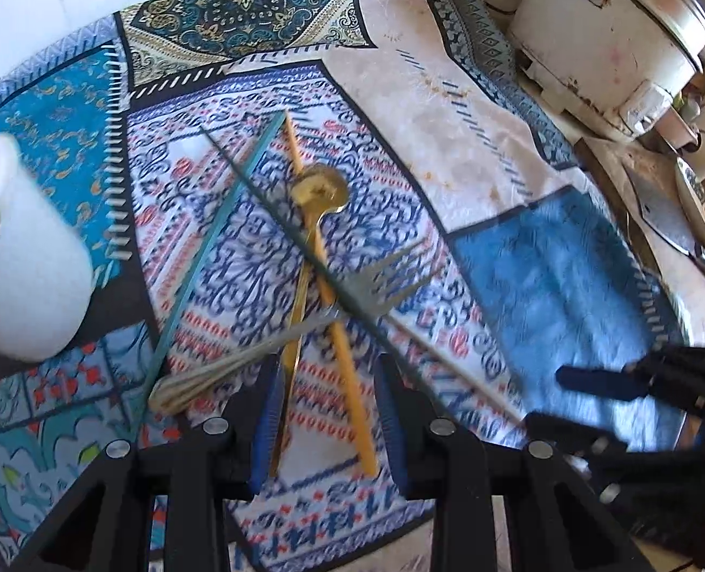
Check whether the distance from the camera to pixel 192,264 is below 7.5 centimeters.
No.
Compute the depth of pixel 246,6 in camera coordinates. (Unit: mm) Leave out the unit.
220
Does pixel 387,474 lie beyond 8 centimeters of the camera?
Yes.
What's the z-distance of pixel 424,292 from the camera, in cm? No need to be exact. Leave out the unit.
18
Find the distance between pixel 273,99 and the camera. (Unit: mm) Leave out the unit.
218
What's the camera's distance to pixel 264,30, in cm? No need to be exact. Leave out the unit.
25
